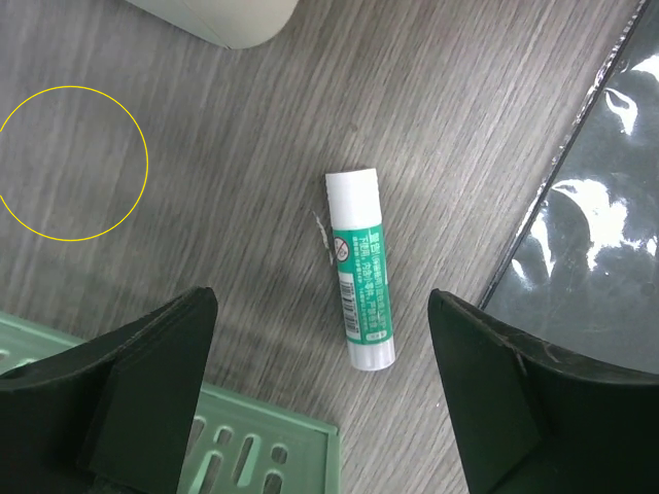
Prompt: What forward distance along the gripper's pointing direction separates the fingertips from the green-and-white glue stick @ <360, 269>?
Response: 1.1 cm.

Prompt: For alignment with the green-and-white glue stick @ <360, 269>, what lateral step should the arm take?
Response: Right: 1.5 cm.

